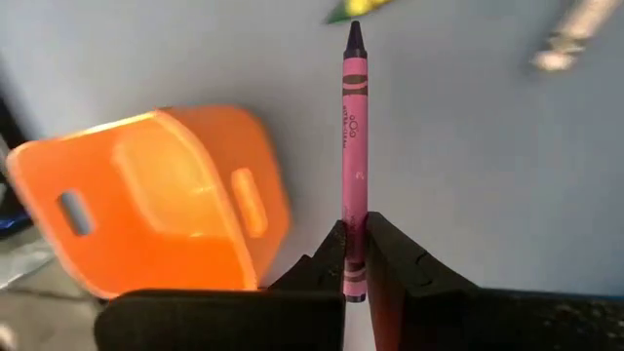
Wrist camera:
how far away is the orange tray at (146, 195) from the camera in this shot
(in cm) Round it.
24 cm

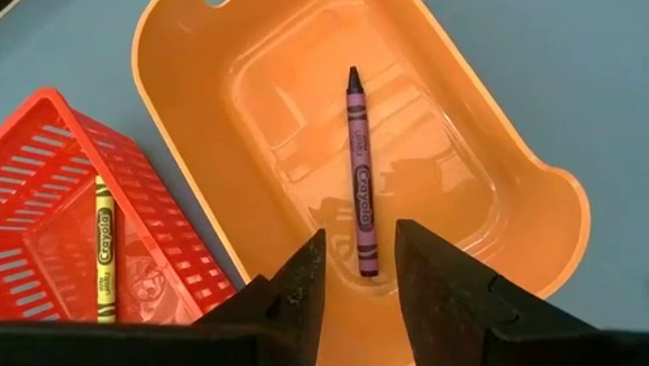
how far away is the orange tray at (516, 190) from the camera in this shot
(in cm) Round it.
17 cm

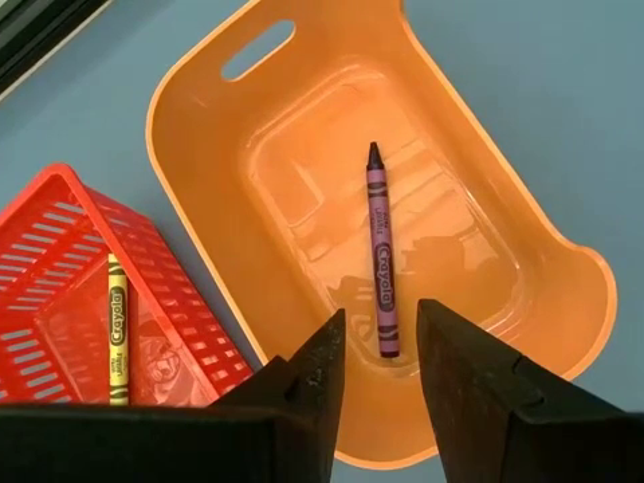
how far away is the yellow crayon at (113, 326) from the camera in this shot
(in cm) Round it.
22 cm

